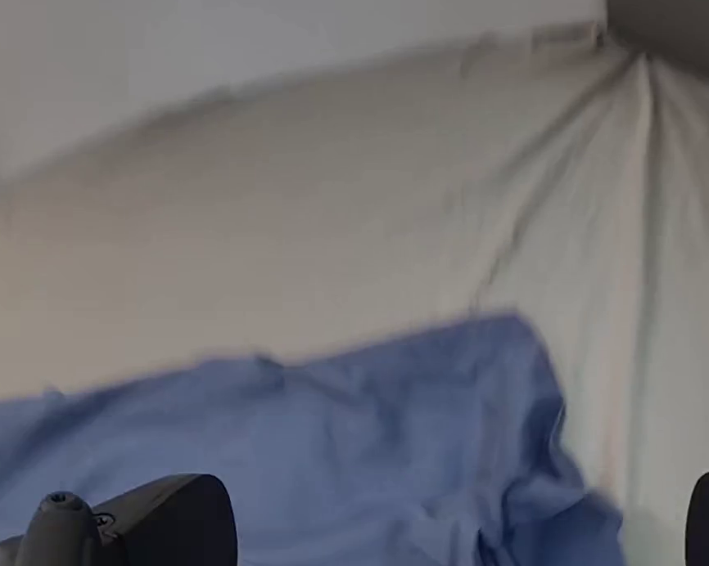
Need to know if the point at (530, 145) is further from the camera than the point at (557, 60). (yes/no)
no

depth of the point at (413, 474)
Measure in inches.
10.1

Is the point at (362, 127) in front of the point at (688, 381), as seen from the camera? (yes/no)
no

